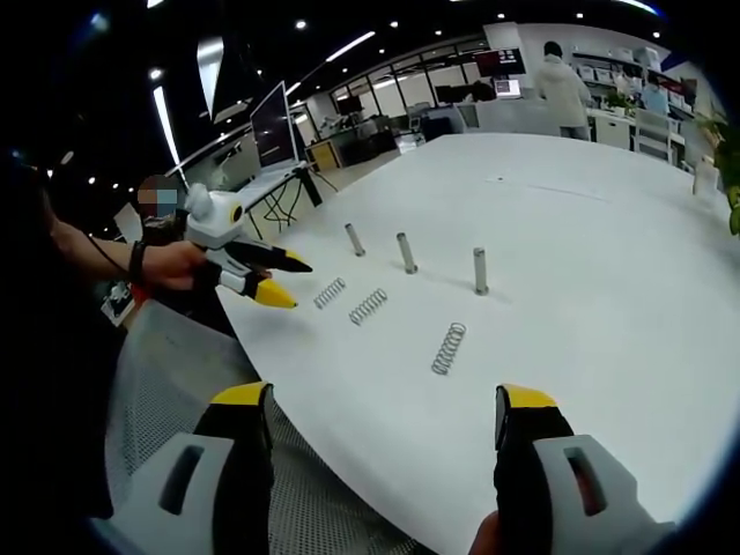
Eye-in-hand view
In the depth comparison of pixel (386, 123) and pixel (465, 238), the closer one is pixel (465, 238).
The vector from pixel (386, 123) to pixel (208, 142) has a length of 14.2 feet.
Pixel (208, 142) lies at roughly 13.4 feet from the camera.
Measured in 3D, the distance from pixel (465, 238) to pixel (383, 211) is 0.7 feet.
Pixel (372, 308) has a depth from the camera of 1.0 feet.
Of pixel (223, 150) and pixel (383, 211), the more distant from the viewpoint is pixel (223, 150).
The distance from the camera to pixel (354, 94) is 15.6 feet.
